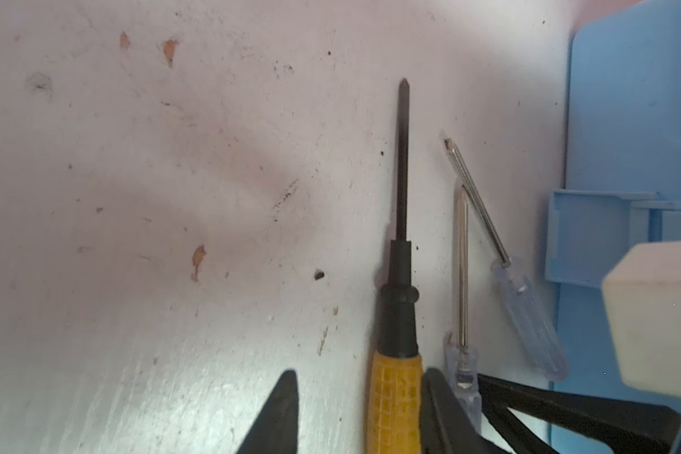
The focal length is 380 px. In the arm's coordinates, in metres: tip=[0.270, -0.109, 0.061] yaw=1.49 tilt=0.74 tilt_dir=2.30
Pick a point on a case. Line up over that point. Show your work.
Case: pixel (634, 109)
Spot straight below the gripper: (275, 335)
Error right in the image ≈ 0.178 m
Error up in the image ≈ 0.090 m
Image right, in the arm's axes = (cos(yaw), sin(yaw)) = (cos(1.49), sin(1.49)) = (0.081, 0.997)
Image up, in the arm's axes = (-sin(yaw), cos(yaw)) = (-0.997, 0.081)
Move = error right * image right + error up * image up = 0.178 * (0.081, 0.997) + 0.090 * (-0.997, 0.081) = (-0.075, 0.185) m
Target = tip + move = (0.270, -0.109) + (-0.075, 0.185) = (0.195, 0.076) m
Distance to move = sqrt((-0.075)^2 + 0.185^2) = 0.200 m
Already lined up (within 0.02 m)? 0.200 >= 0.02, so no
